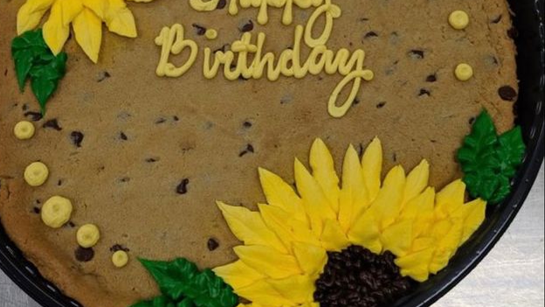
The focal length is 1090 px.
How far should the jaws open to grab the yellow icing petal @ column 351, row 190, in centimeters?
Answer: 1.3 centimeters
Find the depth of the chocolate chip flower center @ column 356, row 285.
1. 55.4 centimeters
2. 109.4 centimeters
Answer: 1. 55.4 centimeters
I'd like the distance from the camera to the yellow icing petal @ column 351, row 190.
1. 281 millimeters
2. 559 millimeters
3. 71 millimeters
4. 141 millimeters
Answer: 2. 559 millimeters
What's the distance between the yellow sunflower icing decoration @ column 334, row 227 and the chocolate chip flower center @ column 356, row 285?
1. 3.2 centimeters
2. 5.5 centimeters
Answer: 1. 3.2 centimeters
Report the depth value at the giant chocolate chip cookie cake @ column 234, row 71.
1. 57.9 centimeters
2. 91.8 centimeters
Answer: 1. 57.9 centimeters
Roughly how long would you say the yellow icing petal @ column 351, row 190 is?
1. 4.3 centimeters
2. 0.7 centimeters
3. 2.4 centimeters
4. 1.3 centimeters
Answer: 1. 4.3 centimeters
